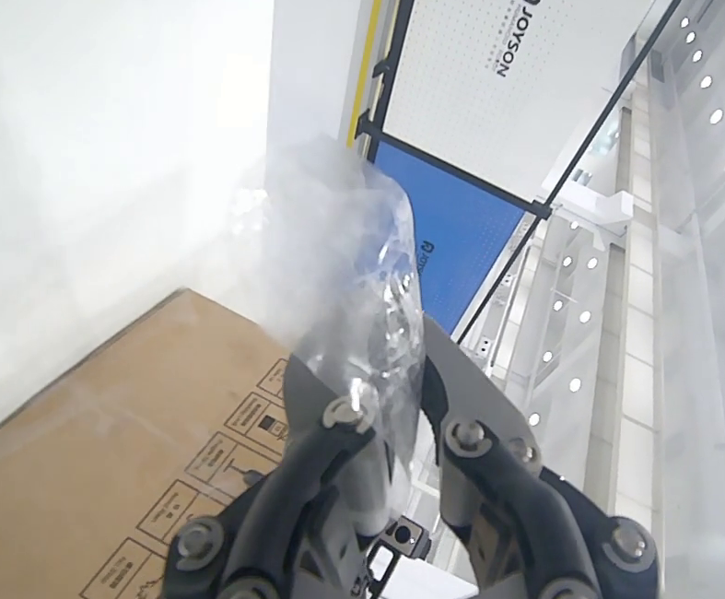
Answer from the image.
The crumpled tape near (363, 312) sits 11 cm from the camera.
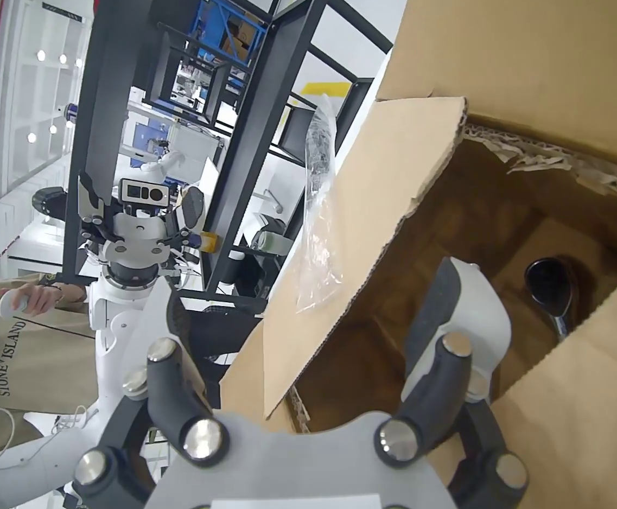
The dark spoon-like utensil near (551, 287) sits 19 cm from the camera.
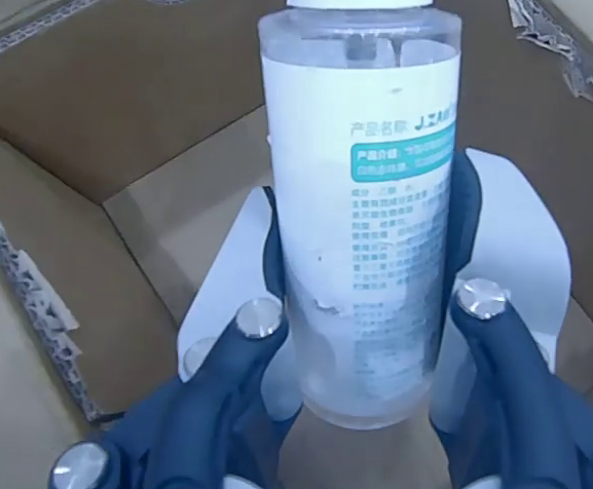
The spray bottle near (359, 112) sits 9 cm from the camera.
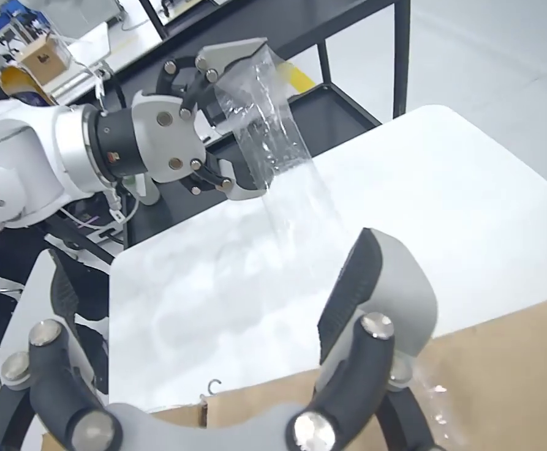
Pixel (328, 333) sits 9 cm from the camera.
